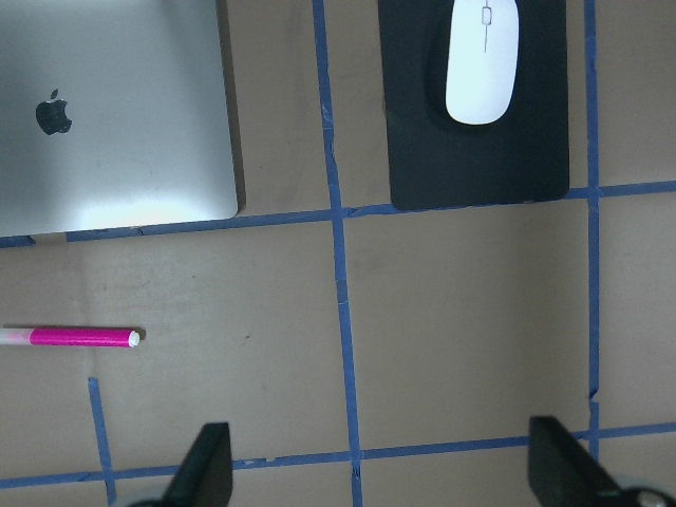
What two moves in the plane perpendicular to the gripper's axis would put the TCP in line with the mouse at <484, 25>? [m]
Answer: Shift 0.108 metres to the right and 0.220 metres up.
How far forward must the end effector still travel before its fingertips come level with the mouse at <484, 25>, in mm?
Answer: 278 millimetres in the pointing direction.
